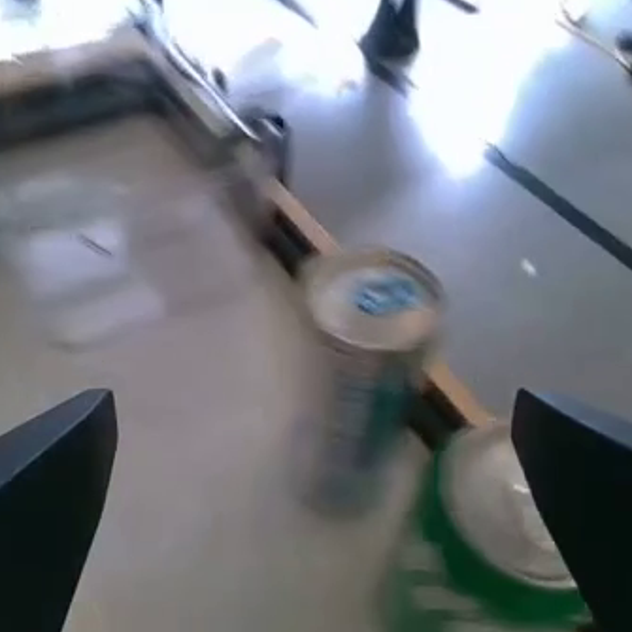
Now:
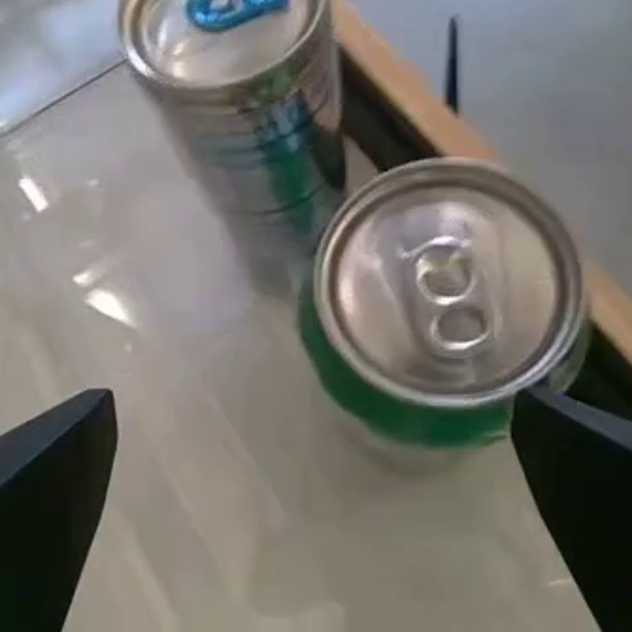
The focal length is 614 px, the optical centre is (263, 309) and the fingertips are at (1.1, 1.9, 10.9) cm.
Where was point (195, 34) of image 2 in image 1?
[354, 308]
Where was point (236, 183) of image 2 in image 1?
[339, 411]
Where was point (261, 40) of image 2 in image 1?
[398, 327]
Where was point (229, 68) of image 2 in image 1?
[369, 337]
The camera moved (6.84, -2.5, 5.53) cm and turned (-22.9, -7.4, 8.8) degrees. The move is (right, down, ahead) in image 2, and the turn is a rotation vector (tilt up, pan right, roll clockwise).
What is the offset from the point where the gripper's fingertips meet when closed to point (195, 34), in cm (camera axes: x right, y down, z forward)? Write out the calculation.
Match in image 1: (354, 308)
Lens distortion: small
With the camera's turn undone = (354, 308) rotated by (22.9, 7.4, -8.8) degrees = (428, 22)
Shift in x = 428 - 195 = 233 px
Pixels from centre = 428 - 263 = 165 px
Depth = (focal length * move right - pixels from centre * move ahead) / shift = (614 * 6.84 - 165 * 5.53) / 233 = (4199.76 - 912.45) / 233 = 3287.31 / 233 = 14.1 cm
Right of the camera = (x - centre x) * depth / focal length = (195 - 263) * 14.1 / 614 = -1.6 cm
Down from the camera = (y - centre y) * depth / focal length = (34 - 309) * 14.1 / 614 = -6.3 cm
From the fingertips = (right, down, depth) - fingertips = (-1.6, -6.3, 14.1) - (1.1, 1.9, 10.9) = (-2.7, -8.2, 3.2) cm
Between the fingers? no
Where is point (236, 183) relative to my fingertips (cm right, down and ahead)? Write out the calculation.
Match in image 1: (339, 411)
Lens distortion: small
With the camera's turn undone = (339, 411) rotated by (22.9, 7.4, -8.8) degrees = (420, 142)
Shift in x = 420 - 236 = 184 px
Pixels from centre = 420 - 263 = 157 px
Depth = (focal length * move right - pixels from centre * move ahead) / shift = (614 * 6.84 - 157 * 5.53) / 184 = (4199.76 - 868.21) / 184 = 3331.55 / 184 = 18.1 cm
Right of the camera = (x - centre x) * depth / focal length = (236 - 263) * 18.1 / 614 = -0.8 cm
Down from the camera = (y - centre y) * depth / focal length = (183 - 309) * 18.1 / 614 = -3.7 cm
From the fingertips = (right, down, depth) - fingertips = (-0.8, -3.7, 18.1) - (1.1, 1.9, 10.9) = (-1.9, -5.6, 7.2) cm
Between the fingers? no
